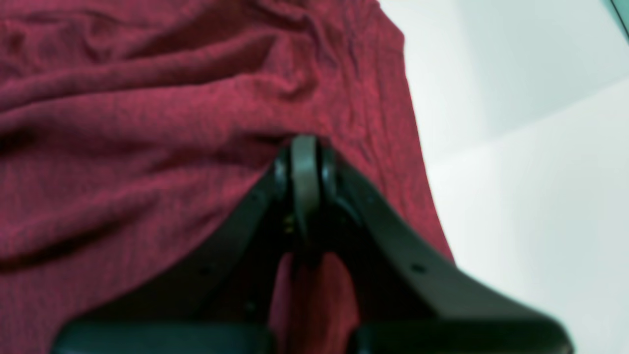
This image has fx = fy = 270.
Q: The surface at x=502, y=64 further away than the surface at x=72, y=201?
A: yep
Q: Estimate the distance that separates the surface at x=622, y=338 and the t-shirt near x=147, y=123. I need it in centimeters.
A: 25.3 cm
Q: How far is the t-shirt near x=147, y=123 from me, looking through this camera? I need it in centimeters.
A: 10.8 cm
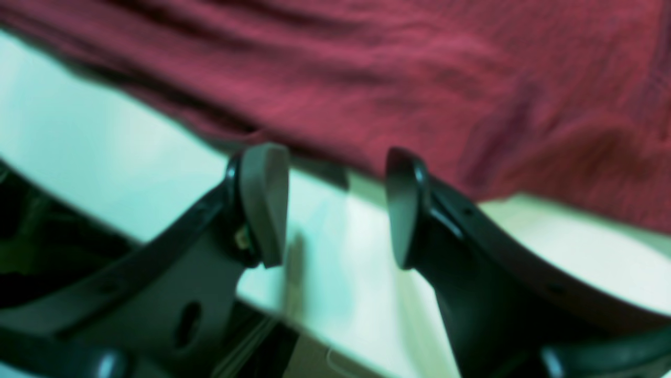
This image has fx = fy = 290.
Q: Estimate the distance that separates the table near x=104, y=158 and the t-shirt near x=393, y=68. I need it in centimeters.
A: 15.9 cm
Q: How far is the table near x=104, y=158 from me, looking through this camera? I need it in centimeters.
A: 15.0 cm
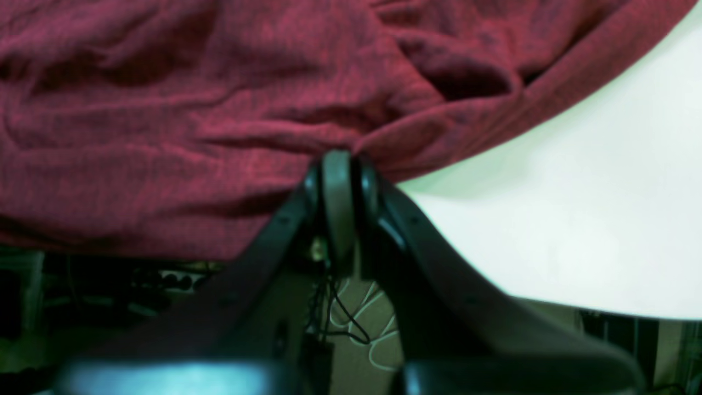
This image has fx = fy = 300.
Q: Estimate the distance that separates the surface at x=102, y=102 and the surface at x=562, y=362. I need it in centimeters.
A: 18.1 cm
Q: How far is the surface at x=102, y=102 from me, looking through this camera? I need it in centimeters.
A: 13.5 cm
